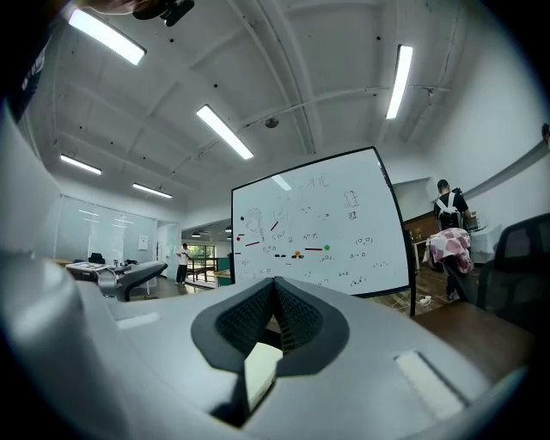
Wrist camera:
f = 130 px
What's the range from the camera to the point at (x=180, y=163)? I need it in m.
around 3.404 meters
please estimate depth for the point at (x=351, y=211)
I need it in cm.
around 71.1 centimeters
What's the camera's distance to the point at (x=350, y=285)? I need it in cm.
around 61.9 centimeters
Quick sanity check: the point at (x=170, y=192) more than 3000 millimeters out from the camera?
yes
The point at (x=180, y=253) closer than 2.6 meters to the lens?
no
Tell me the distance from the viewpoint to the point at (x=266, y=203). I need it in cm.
around 99.0 centimeters
